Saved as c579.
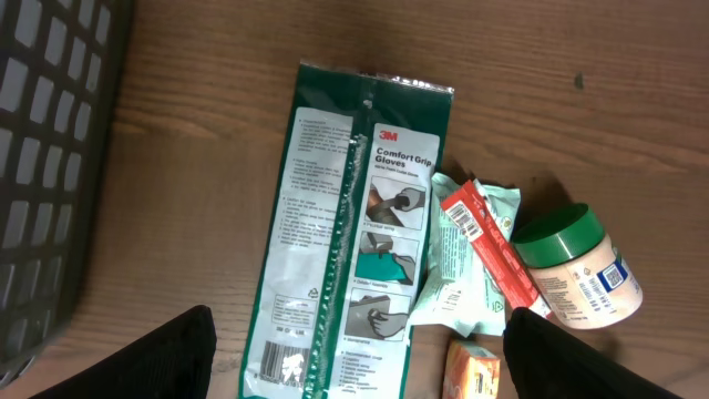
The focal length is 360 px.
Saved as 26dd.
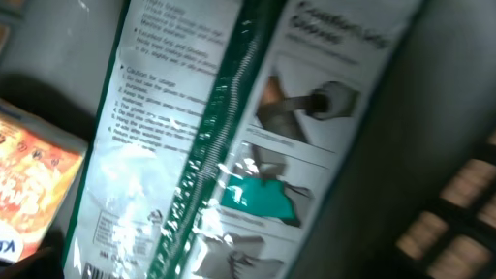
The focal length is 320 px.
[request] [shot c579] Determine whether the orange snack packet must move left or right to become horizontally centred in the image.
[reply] Left
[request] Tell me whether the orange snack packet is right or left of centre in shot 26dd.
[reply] Left
